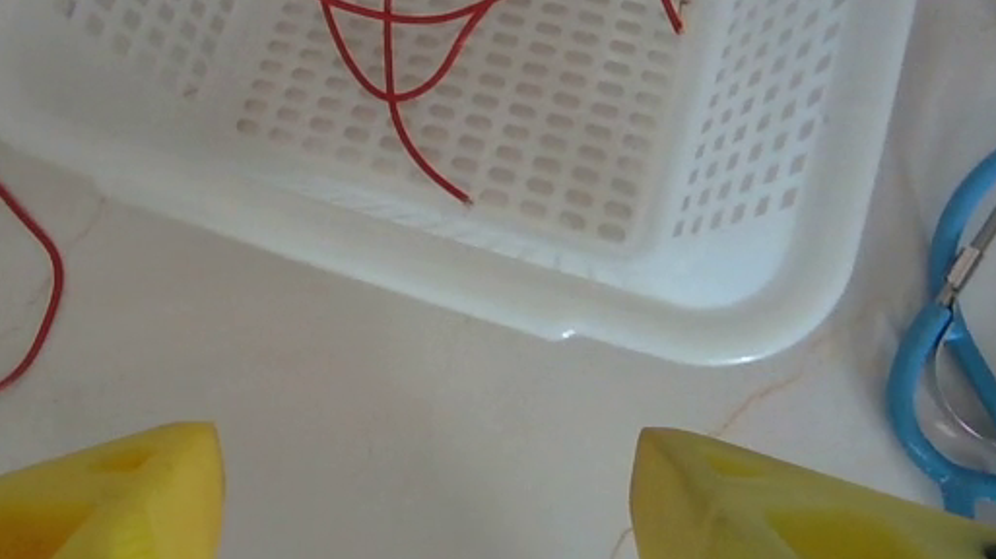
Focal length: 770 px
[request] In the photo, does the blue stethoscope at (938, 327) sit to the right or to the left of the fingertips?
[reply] Right
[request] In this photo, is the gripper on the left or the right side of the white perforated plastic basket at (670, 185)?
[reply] Left
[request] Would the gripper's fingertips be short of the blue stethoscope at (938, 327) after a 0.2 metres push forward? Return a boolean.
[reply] False
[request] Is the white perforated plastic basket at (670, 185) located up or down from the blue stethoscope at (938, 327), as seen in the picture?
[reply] Up
